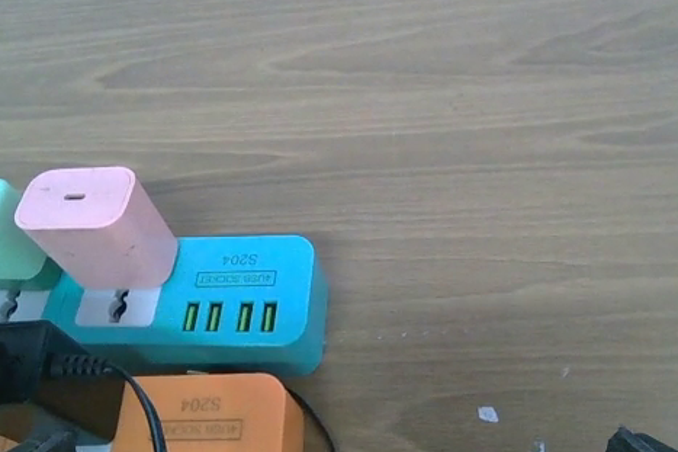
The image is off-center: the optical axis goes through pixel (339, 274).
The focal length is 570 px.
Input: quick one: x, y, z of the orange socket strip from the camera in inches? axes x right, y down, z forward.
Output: (-1.4, 2.0, 7.6)
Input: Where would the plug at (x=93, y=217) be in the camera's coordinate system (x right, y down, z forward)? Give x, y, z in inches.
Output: (-3.3, -0.8, 7.5)
